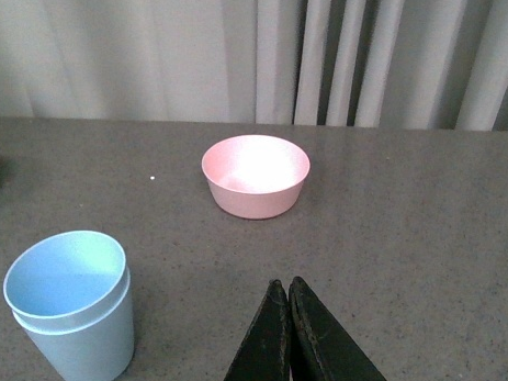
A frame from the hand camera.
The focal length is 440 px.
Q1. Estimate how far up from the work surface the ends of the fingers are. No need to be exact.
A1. To bring its tips level with the work surface, the hand must descend 23 cm.

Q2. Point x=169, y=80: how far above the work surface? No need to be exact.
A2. Point x=169, y=80 is 7 cm above the work surface.

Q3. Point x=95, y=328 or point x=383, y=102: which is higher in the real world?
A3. Of point x=95, y=328 and point x=383, y=102, point x=95, y=328 is higher.

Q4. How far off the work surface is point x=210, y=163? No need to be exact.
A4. Point x=210, y=163 is 4 cm above the work surface.

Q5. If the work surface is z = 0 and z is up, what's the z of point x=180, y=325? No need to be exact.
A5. Relative to the work surface, the height of point x=180, y=325 is 0 cm.

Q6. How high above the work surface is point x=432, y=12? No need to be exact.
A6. Measured up from the work surface, point x=432, y=12 is at 17 cm.

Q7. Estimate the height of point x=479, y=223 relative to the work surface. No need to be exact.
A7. Point x=479, y=223 is 0 cm above the work surface.

